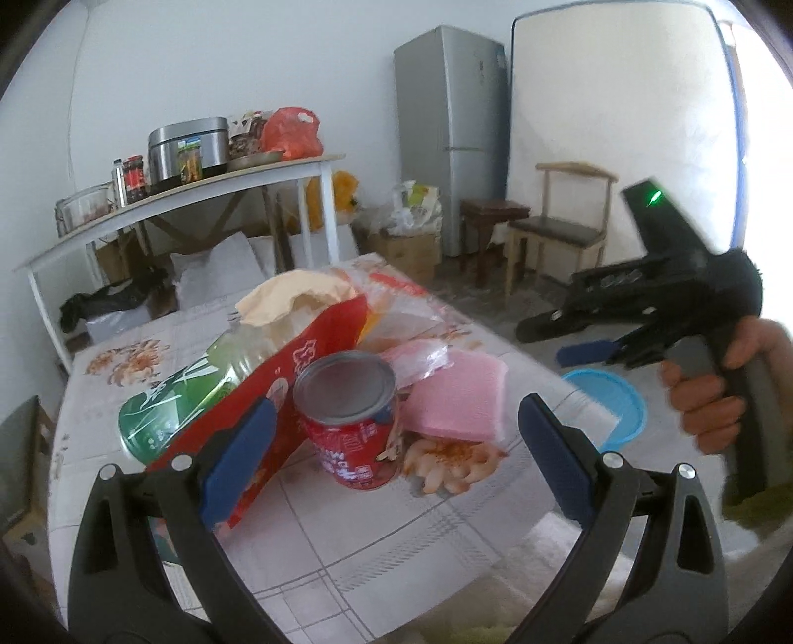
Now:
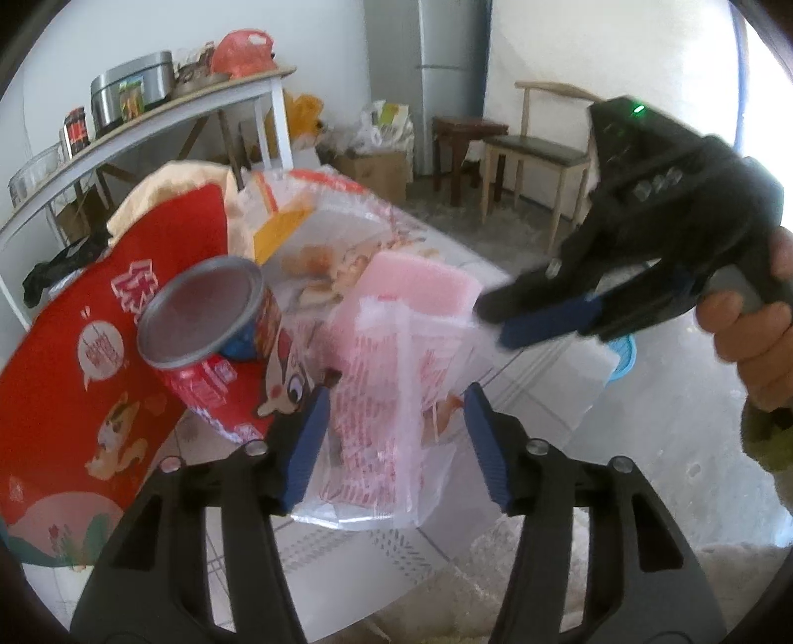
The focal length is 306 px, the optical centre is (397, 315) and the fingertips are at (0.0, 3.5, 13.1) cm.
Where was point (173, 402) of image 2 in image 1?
[290, 443]
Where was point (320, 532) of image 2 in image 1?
[411, 540]
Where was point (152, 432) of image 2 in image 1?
[270, 464]
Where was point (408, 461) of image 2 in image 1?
[469, 494]
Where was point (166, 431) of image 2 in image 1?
[278, 465]
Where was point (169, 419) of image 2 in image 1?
[281, 457]
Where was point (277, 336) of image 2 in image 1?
[398, 410]
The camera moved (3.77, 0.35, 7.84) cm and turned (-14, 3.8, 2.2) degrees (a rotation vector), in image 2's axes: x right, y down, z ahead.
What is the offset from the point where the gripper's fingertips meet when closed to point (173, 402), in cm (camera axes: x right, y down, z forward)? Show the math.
In image 1: (290, 443)
Lens distortion: too large to triangulate
Depth by eye ≈ 14.6 cm
Right of the camera ≈ -14.0 cm
Down from the camera ≈ 5.4 cm
From the fingertips = (right, down, depth) − fingertips = (-14.0, 5.4, 14.6) − (0.0, 3.5, 13.1) = (-14.0, 1.9, 1.5) cm
Is that point where the fingertips would close? no
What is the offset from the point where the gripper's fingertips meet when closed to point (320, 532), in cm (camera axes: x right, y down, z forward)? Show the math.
In image 1: (411, 540)
Lens distortion: too large to triangulate
Depth by eye ≈ 11.6 cm
Right of the camera ≈ -3.7 cm
Down from the camera ≈ 10.5 cm
From the fingertips = (right, down, depth) − fingertips = (-3.7, 10.5, 11.6) − (0.0, 3.5, 13.1) = (-3.7, 7.0, -1.5) cm
Is that point where the fingertips would close? no
